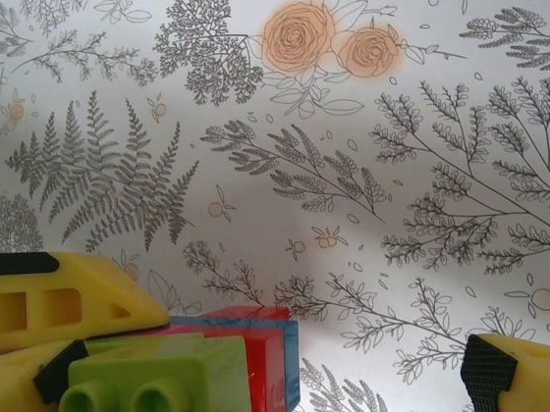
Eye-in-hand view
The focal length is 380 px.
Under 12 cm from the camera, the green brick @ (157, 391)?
yes

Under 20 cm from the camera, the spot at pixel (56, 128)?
no

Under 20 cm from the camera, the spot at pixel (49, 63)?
no

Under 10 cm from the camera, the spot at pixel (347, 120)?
no

